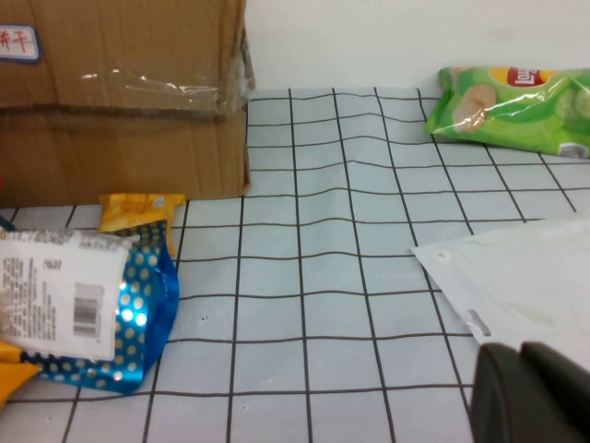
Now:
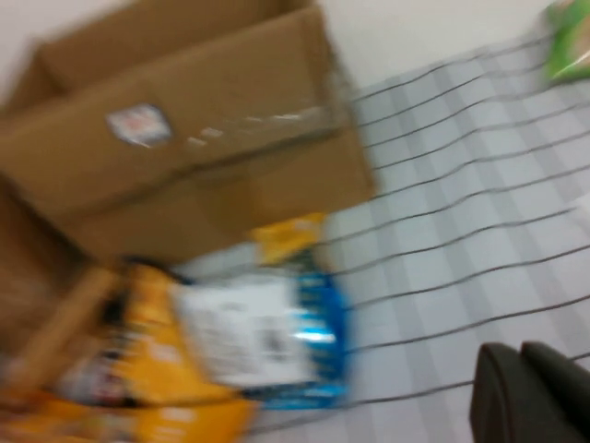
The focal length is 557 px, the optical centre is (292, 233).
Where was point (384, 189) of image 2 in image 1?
[257, 192]
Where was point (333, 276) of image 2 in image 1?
[176, 261]
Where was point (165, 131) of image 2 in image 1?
[37, 59]
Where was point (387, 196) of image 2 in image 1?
[257, 198]
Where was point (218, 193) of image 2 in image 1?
[82, 143]
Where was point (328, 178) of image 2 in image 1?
[203, 163]
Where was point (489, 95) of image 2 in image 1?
[375, 133]
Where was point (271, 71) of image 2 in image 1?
[171, 34]
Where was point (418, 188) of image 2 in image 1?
[287, 199]
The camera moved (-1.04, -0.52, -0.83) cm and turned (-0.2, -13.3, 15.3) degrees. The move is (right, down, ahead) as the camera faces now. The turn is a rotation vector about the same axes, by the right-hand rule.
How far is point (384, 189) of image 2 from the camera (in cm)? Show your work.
Match in image 1: (257, 192)
Lens distortion: small
Corrected for the turn = (257, 192) rotated by (0.2, 13.3, -15.3) degrees = (376, 183)
Parallax in x = 376 − 384 = -8 px, too small to triangulate
Estimated depth ≈ 51.5 cm
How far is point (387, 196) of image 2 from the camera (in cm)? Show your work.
Match in image 1: (257, 198)
Lens distortion: small
Corrected for the turn = (257, 198) rotated by (0.2, 13.3, -15.3) degrees = (377, 189)
Parallax in x = 377 − 387 = -10 px
Pixels from centre = 377 − 292 = 85 px
Depth = (focal length × move right − pixels from centre × move ahead) ÷ parallax = (557 × (-1.04) − 85 × (-0.83)) ÷ (-10) = (-579.28 − (-70.55)) ÷ (-10) = -508.73 ÷ (-10) = 50.9 cm
